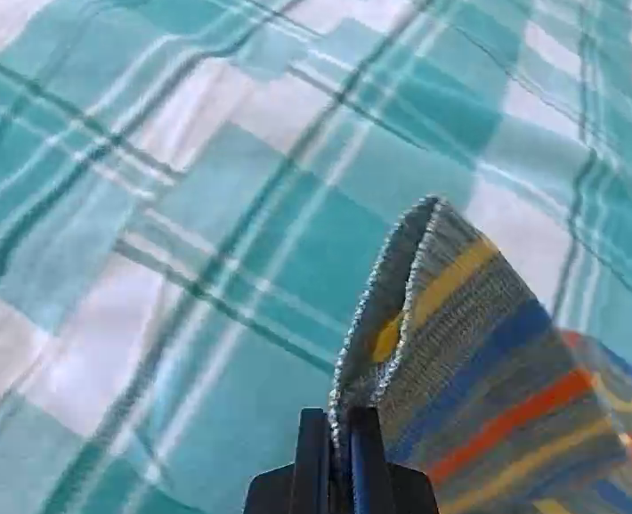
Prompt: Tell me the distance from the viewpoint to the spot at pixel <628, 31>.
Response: Close to 72.8 cm.

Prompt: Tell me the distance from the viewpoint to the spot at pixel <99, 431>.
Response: Close to 18.2 cm.

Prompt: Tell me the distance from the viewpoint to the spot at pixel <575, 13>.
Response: Close to 66.4 cm.

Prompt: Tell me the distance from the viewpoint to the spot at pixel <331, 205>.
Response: Close to 27.2 cm.

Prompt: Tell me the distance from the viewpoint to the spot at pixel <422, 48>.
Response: Close to 38.7 cm.

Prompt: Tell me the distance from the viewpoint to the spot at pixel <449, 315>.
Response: Close to 13.6 cm.

